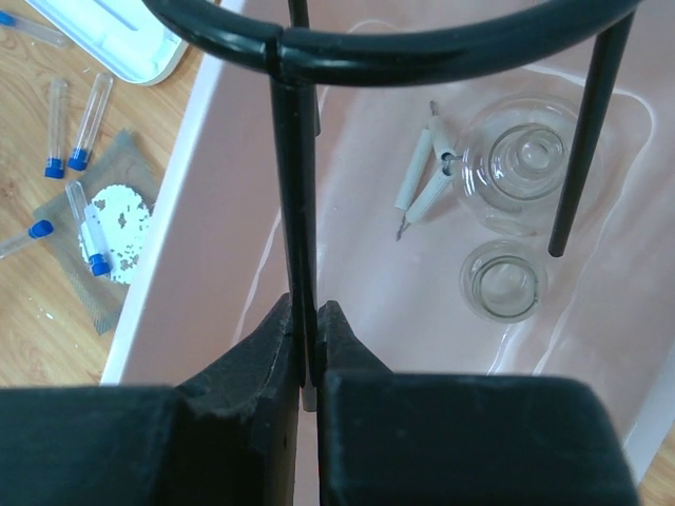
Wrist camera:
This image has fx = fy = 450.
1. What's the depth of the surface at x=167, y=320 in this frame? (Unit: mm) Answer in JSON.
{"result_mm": 223}
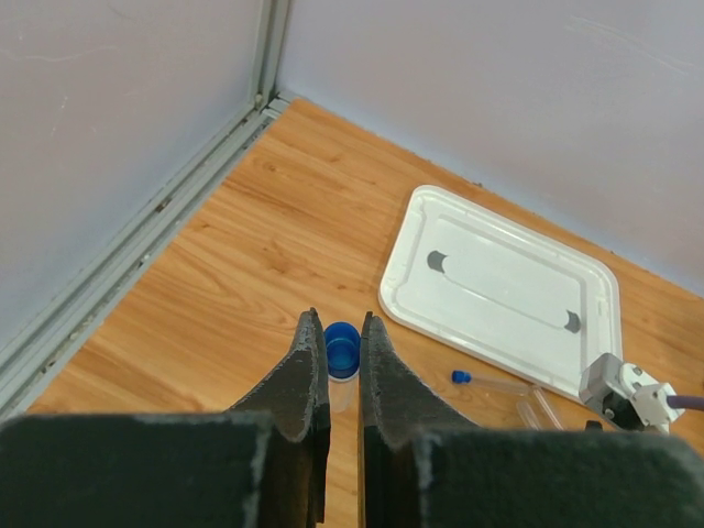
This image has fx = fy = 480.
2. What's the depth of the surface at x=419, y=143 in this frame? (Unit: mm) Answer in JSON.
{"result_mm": 678}
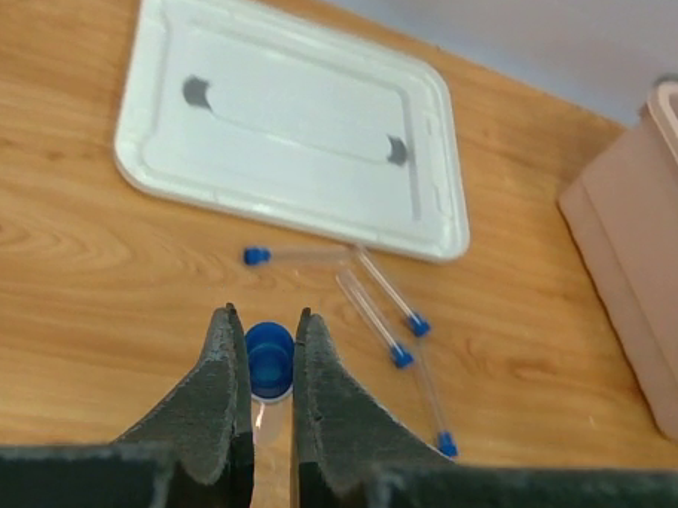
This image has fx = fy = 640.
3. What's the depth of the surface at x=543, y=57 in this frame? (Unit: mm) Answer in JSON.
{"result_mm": 711}
